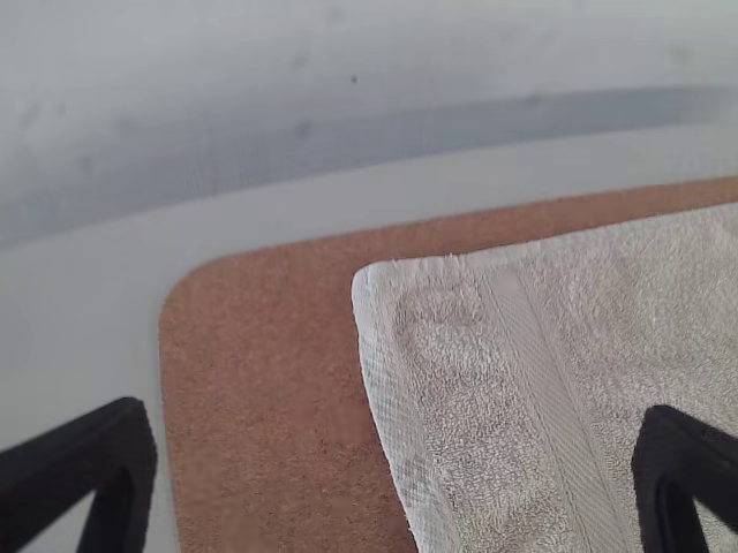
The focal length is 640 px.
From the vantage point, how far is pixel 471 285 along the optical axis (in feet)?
0.997

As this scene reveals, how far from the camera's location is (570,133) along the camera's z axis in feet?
2.454

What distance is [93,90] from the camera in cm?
53.2

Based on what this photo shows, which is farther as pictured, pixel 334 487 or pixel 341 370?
pixel 341 370

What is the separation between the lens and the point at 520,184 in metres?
0.348

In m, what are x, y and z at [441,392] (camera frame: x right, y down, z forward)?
(0.019, 0.045, 0.270)

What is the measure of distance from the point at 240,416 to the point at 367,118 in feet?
1.545

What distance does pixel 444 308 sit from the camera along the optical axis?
296mm

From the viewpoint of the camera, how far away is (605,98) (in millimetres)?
708

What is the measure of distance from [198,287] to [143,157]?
1.303 feet

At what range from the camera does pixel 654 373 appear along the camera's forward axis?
0.276 meters

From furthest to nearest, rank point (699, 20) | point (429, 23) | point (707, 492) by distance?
1. point (699, 20)
2. point (429, 23)
3. point (707, 492)

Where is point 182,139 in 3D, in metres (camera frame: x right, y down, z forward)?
(-0.227, -0.156, 0.624)

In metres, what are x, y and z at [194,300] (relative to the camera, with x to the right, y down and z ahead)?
(-0.099, 0.006, 0.297)

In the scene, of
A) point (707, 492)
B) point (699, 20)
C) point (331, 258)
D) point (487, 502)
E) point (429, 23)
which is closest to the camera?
point (707, 492)

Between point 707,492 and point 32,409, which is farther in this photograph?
point 32,409

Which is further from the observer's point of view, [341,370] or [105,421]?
[341,370]

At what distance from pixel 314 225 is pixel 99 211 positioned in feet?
1.530

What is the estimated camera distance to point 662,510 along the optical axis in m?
0.087

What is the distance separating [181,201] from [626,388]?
57.4cm

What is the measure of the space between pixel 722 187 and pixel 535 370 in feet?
0.630

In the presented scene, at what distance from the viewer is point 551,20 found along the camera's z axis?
598mm

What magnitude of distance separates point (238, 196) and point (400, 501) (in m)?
0.189
